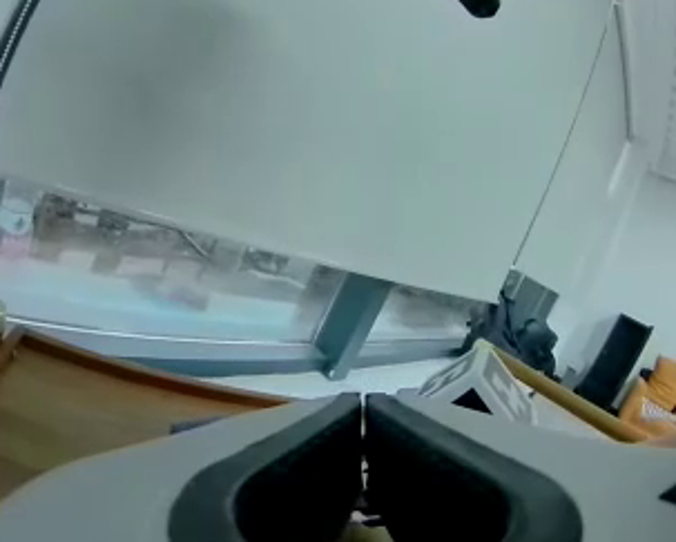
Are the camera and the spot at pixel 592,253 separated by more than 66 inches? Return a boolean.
True

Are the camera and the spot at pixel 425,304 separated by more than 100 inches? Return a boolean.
False

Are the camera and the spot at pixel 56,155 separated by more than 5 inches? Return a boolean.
True

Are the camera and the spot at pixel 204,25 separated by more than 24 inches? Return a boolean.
False

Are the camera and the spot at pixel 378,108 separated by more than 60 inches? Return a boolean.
False

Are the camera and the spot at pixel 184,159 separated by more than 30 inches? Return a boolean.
False

